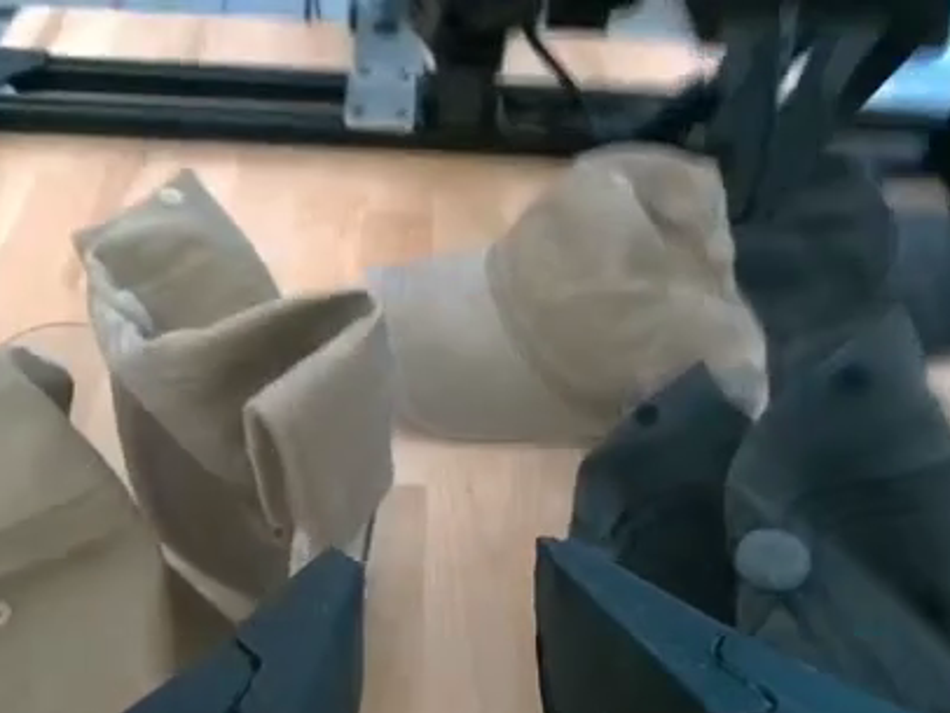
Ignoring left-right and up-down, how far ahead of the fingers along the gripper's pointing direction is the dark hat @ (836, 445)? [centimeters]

Projected onto the approach axis, the distance from the fingertips to the dark hat @ (836, 445) comes to 10.7 cm.

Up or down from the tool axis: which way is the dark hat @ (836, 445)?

In the tool frame, the vertical direction toward the dark hat @ (836, 445) is down.

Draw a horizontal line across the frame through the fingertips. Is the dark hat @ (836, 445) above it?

Yes.

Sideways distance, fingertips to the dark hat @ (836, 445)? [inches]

In the left-right direction, the dark hat @ (836, 445) is displaced from the claw by 4.9 in to the right.

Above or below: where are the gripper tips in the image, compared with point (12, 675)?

In the image, the gripper tips are above point (12, 675).

